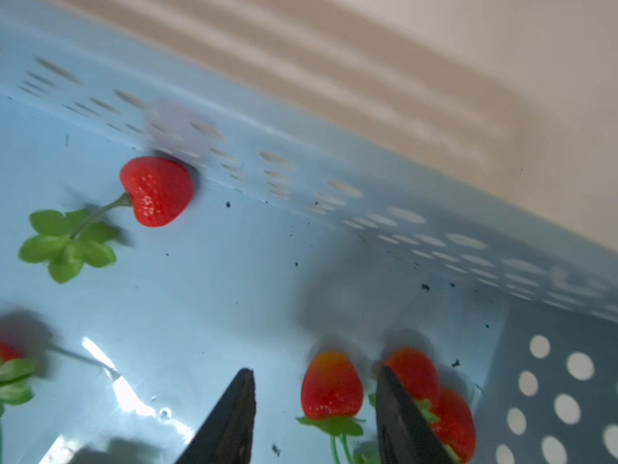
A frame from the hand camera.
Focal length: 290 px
Please report the left/right offset of the red strawberry at pixel [156, 181] from the gripper. Give it in cm. Tell me briefly. About 5.6 cm left.
Gripper vs the light blue basket at pixel [293, 265] in the camera picture: move up or move down to point straight at it? Answer in a sentence. Shift up, then it points at the light blue basket at pixel [293, 265].
Given the gripper's current pointing direction, how far ahead of the fingertips is the light blue basket at pixel [293, 265] (cm)? Tell me briefly. 4.5 cm from the fingertips.
How far must you still advance to be level with the red strawberry at pixel [156, 181] (cm)? Tell me briefly. About 3.8 cm along the axis.
For the hand to aim right at the red strawberry at pixel [156, 181], up or down according to its camera? Tell me briefly. Up, as the camera sees it.
Which way is the light blue basket at pixel [293, 265] from the fingertips, left or right, and how far (cm)? Answer in a sentence. That's 0.7 cm left.
